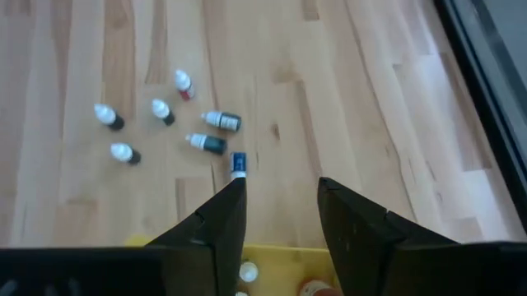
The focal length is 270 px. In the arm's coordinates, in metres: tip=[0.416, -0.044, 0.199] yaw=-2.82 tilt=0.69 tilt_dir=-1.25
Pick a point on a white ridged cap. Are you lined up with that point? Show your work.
White ridged cap: at (104, 113)
Where the gripper would land if lowered straight down: (270, 221)
Offset right in the picture ≈ -0.184 m
Offset up in the picture ≈ 0.111 m
Picture right, in the arm's axes = (cos(yaw), sin(yaw)) = (cos(-2.82), sin(-2.82)) = (-0.949, -0.316)
Picture up, in the arm's axes = (-sin(yaw), cos(yaw)) = (0.316, -0.949)
Move = offset right × picture right + offset up × picture up = -0.184 × (-0.949, -0.316) + 0.111 × (0.316, -0.949) = (0.210, -0.047) m
New position = tip + move = (0.416, -0.044) + (0.210, -0.047) = (0.626, -0.091) m
Length of the move = √(0.210² + (-0.047)²) = 0.215 m
Lined up (within 0.02 m)? 0.215 ≥ 0.02, so no
